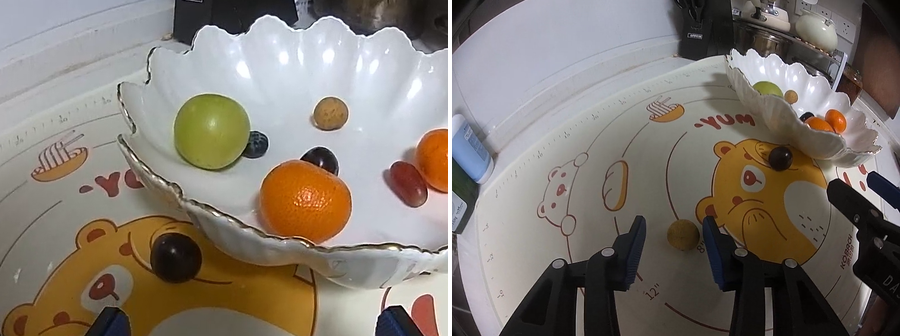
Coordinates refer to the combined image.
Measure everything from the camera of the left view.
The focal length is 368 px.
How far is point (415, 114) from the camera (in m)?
0.292
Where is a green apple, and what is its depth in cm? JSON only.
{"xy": [212, 131], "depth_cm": 21.7}
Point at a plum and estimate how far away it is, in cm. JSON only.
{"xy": [175, 256], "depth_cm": 18.3}
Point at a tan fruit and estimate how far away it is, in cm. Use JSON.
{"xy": [331, 111], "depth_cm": 26.8}
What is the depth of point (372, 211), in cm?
22.1
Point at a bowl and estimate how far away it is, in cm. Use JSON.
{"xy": [365, 79], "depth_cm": 31.3}
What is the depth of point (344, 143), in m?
0.272
